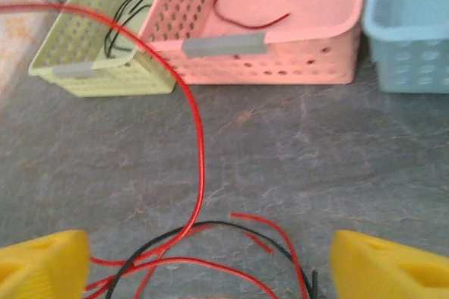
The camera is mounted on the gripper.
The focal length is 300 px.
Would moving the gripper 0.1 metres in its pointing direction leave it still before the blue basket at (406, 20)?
Yes
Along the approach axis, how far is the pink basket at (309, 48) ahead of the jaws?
0.170 metres
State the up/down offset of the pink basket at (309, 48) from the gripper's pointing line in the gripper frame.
Up by 0.030 metres
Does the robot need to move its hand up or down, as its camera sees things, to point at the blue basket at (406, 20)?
Up
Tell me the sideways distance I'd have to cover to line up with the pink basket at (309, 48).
Right by 0.079 metres
